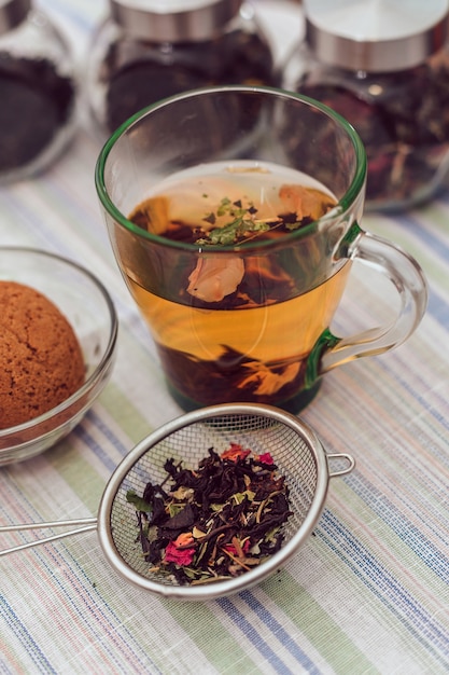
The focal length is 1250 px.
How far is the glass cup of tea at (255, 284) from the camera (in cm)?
43.1
